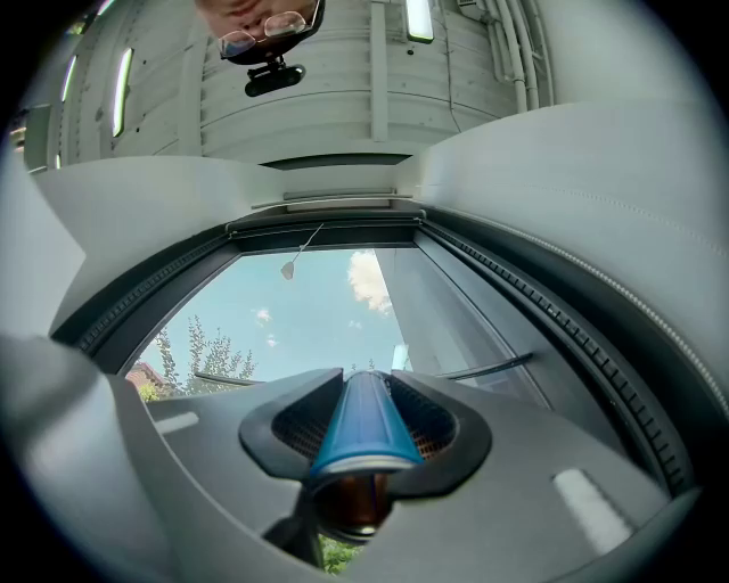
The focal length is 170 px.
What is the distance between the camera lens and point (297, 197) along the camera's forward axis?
103.6 cm

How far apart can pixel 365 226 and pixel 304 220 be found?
19.0 centimetres

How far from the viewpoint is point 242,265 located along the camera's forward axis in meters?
0.495

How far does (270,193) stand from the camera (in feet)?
2.720

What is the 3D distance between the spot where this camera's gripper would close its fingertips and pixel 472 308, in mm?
263

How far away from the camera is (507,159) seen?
224 mm

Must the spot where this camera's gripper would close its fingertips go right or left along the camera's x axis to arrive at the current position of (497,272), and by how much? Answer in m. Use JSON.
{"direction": "right", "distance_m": 0.202}

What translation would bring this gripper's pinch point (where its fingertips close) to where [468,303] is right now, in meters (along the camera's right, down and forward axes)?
(0.194, -0.021, 0.187)

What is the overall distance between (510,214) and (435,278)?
230mm

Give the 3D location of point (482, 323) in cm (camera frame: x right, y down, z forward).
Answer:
(19.2, 6.4, 25.5)

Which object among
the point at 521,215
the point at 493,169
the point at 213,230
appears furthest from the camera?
the point at 213,230

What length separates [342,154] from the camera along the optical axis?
1.070m

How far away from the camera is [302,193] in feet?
3.446

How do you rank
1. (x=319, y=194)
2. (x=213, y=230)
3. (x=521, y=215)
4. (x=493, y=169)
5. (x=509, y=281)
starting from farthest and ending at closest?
(x=319, y=194), (x=213, y=230), (x=493, y=169), (x=521, y=215), (x=509, y=281)

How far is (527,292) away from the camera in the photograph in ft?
0.559

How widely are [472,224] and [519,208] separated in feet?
0.385

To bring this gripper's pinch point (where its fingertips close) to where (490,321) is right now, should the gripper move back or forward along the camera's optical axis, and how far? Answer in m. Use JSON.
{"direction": "forward", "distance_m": 0.128}

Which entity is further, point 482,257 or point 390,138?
point 390,138

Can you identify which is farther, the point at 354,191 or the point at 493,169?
the point at 354,191

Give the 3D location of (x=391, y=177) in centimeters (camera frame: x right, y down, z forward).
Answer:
(16.0, -76.1, 107.6)

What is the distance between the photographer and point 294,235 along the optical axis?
511mm

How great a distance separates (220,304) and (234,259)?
9.77 inches

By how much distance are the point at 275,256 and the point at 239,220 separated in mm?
268

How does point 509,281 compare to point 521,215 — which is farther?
point 521,215

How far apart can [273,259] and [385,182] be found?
0.948 m

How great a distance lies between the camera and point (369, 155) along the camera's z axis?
42.82 inches

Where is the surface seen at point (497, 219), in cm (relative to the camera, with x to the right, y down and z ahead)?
(26.2, -13.6, 28.9)
